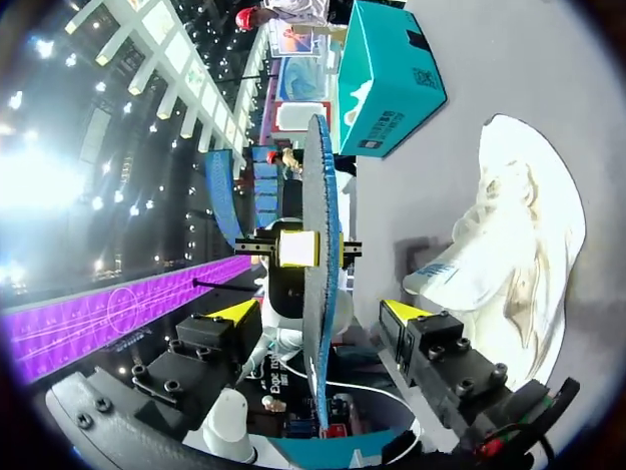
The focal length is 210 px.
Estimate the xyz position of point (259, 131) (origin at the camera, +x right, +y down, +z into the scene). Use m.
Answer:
(-2.165, -4.116, 7.631)

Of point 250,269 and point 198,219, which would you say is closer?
point 198,219

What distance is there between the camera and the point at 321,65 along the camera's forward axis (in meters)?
5.799

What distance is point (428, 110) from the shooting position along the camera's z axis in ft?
0.988

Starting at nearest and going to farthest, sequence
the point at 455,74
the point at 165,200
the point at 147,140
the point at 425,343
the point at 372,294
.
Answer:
the point at 425,343, the point at 455,74, the point at 372,294, the point at 147,140, the point at 165,200

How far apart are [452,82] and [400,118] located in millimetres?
141

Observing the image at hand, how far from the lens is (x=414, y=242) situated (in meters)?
0.427

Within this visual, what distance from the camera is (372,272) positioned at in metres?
0.720

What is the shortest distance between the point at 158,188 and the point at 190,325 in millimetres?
6521

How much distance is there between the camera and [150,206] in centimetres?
454.7

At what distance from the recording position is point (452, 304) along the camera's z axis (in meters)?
0.089

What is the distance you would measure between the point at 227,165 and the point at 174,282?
438.7 cm

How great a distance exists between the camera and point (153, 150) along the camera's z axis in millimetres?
4266

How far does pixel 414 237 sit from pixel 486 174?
0.297m

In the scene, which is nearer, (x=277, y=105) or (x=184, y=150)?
(x=184, y=150)

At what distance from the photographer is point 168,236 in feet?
17.786

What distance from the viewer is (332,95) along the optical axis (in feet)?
20.797

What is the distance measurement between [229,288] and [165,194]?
3.906 m

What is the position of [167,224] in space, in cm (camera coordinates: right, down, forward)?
(-440.8, -25.1, 535.0)

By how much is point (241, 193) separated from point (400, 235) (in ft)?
24.915

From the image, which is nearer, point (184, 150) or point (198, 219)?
point (184, 150)

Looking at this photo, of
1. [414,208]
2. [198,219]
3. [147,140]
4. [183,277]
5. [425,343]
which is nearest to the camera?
[425,343]

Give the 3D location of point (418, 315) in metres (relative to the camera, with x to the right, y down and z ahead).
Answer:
(0.048, 0.038, 0.085)
